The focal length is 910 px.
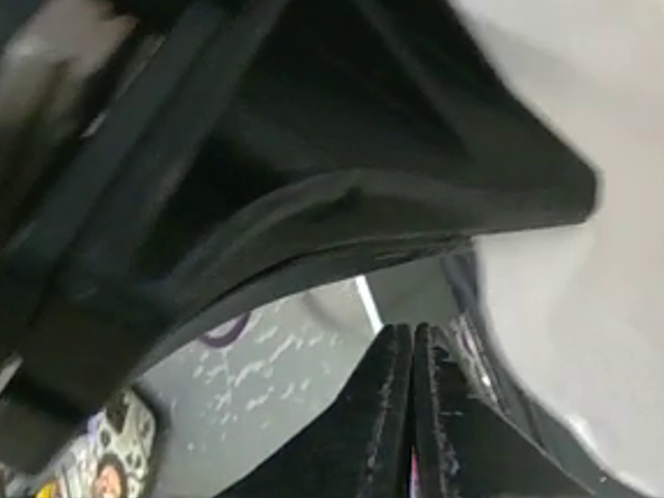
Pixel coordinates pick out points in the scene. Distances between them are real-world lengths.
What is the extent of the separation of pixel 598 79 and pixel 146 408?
1.963ft

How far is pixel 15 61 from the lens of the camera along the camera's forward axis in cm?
8.2

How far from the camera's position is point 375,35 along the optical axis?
5.86 inches

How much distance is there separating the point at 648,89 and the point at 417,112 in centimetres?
5.1

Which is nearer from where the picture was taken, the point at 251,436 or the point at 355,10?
the point at 355,10

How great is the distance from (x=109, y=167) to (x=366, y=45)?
0.210ft

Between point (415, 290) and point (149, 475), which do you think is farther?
point (149, 475)

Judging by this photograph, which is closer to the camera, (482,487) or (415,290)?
(482,487)

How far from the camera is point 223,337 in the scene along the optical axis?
661mm

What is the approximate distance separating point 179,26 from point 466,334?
38.5 centimetres

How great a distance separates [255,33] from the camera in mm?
121

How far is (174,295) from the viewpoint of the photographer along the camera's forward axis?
0.10m

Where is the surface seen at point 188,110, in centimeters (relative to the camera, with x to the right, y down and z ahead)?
(-1.7, -1.7, 10.9)

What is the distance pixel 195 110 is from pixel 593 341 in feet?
0.32

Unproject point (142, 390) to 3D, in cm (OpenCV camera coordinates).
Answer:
(-15.0, 11.2, 74.3)

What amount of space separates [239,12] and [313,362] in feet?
1.55

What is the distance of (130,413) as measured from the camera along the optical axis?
72.1cm

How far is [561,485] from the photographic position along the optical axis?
0.08 meters

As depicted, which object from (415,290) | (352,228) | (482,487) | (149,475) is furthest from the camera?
(149,475)

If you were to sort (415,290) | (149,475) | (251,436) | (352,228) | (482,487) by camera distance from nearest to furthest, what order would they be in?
(482,487), (352,228), (415,290), (251,436), (149,475)

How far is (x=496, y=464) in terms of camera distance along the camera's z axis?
0.285ft

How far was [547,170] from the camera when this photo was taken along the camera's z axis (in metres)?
0.17

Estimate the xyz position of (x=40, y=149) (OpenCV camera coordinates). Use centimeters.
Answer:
(-2.8, -1.0, 9.2)
